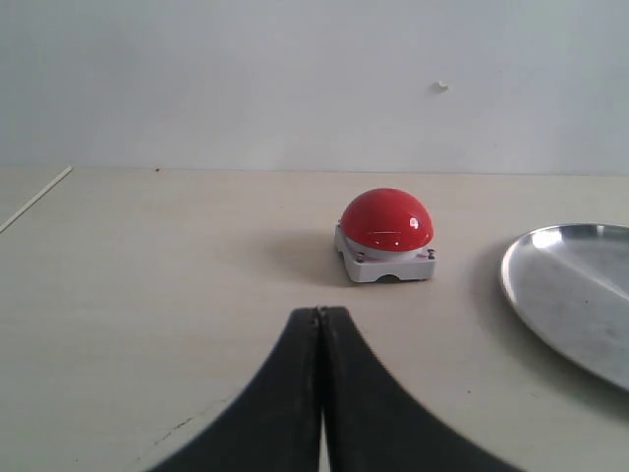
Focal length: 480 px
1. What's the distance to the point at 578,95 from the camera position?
Somewhere near 64.4 cm.
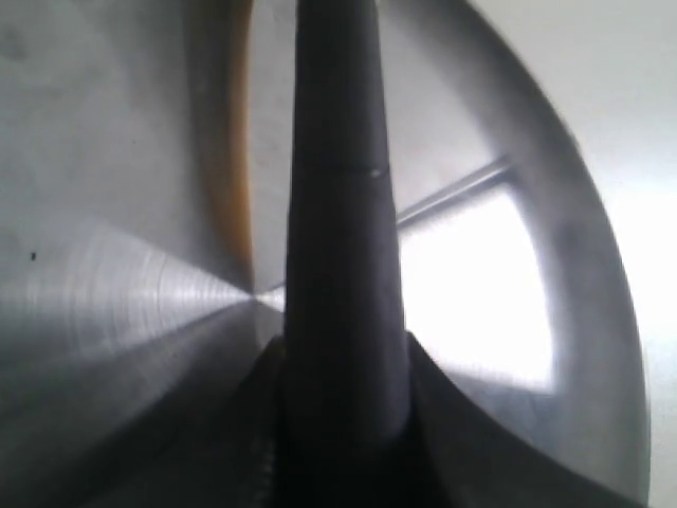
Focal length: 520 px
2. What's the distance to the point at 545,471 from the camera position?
Somewhere near 6.3 cm.
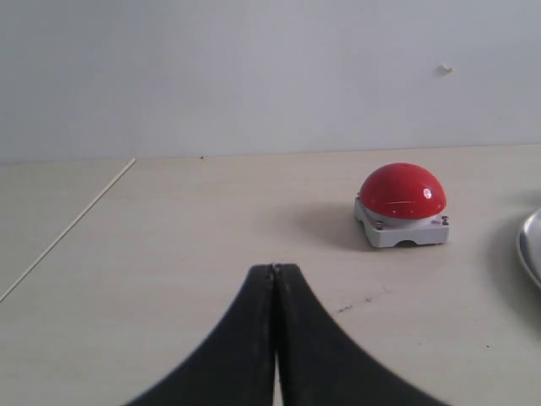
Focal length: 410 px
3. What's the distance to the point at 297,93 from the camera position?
Somewhere near 66.1 cm.
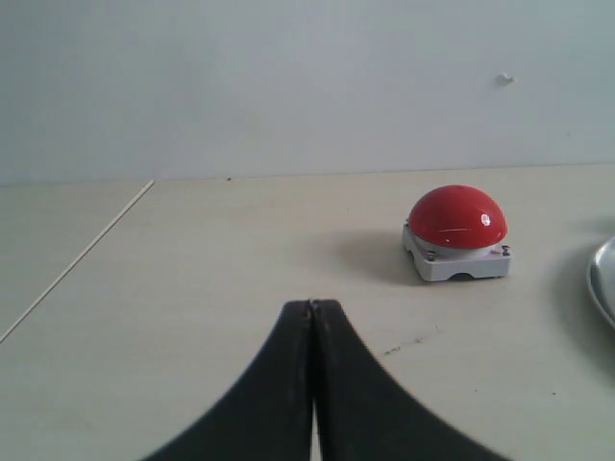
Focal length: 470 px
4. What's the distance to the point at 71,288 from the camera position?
Somewhere near 50.8 cm.
